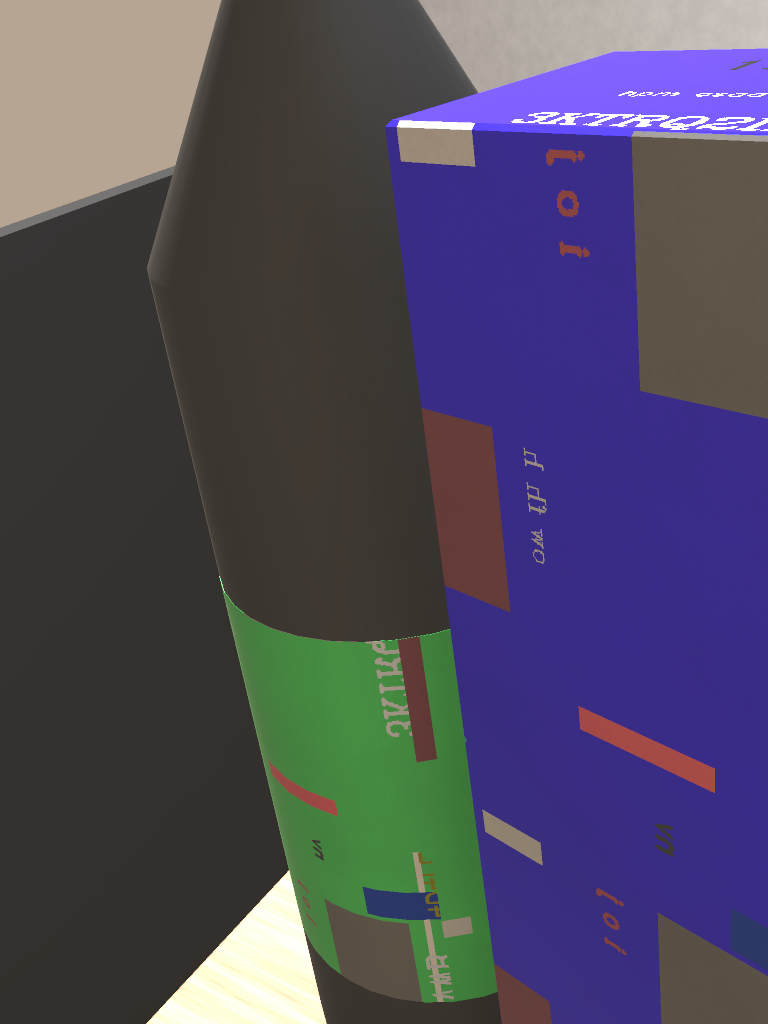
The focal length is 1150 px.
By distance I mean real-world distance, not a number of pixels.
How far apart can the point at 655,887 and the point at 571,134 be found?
128mm

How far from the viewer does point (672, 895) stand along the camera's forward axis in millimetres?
197

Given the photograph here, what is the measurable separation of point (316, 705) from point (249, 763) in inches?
25.89

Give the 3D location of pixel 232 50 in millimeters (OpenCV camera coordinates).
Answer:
(-29, -87, 218)

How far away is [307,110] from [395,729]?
0.133 m

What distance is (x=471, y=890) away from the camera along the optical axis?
28.3 centimetres

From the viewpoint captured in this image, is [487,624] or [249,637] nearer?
[487,624]

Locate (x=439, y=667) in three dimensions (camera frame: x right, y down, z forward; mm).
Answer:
(12, 34, 251)

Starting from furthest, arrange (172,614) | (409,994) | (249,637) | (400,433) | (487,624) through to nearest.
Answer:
(172,614)
(409,994)
(249,637)
(400,433)
(487,624)

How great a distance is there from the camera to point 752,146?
13.0cm

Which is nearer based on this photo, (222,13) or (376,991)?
(222,13)

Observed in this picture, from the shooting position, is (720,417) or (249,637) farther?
(249,637)

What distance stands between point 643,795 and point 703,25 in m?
4.139

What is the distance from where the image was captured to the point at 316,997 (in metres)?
0.356

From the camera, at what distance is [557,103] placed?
0.163 m

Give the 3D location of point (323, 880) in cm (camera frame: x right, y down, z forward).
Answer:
(-1.6, 9.5, 29.5)

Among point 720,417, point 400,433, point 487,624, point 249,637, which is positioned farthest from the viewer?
point 249,637

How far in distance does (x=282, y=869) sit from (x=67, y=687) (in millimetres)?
316

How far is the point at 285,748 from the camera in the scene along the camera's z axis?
0.913 feet

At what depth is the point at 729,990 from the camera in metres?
0.197

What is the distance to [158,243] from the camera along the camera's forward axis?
0.778ft

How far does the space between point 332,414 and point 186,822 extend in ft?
2.243

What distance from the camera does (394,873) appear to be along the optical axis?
281 millimetres
